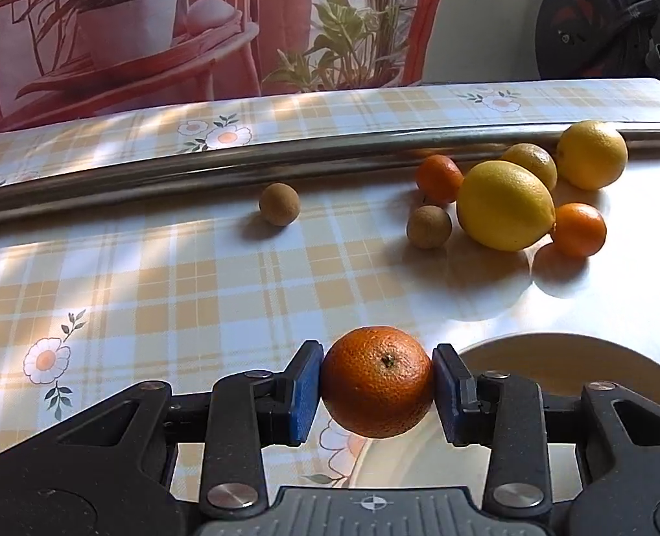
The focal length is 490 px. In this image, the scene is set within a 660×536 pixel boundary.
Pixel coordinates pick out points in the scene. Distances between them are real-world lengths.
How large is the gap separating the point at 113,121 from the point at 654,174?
51.2 cm

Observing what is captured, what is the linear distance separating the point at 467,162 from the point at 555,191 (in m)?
0.074

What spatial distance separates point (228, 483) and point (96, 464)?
22mm

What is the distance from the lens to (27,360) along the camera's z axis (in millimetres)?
236

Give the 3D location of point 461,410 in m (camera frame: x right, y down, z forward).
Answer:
(0.029, 0.032, 0.103)

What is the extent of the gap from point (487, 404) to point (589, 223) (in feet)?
0.745

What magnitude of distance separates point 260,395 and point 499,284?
21.4 centimetres

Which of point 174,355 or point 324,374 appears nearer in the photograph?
point 324,374

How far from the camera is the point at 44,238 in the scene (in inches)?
11.89

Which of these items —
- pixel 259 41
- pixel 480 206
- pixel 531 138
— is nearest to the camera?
pixel 480 206

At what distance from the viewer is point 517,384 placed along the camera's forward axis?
9.8cm

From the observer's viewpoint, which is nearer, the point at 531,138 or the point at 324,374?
the point at 324,374

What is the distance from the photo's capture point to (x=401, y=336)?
0.144 metres

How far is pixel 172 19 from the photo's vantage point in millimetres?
558

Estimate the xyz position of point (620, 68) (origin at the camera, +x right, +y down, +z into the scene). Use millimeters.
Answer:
(731, -504, 996)

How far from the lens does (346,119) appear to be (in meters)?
0.414

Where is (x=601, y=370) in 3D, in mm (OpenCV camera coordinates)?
(138, 55, 218)

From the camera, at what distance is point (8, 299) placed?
0.864ft

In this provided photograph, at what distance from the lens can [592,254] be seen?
11.33 inches

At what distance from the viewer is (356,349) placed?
14.0 centimetres

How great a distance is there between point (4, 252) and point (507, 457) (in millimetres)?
345

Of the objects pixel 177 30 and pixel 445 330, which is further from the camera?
pixel 177 30

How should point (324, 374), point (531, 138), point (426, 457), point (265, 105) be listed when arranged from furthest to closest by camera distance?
point (265, 105), point (531, 138), point (426, 457), point (324, 374)
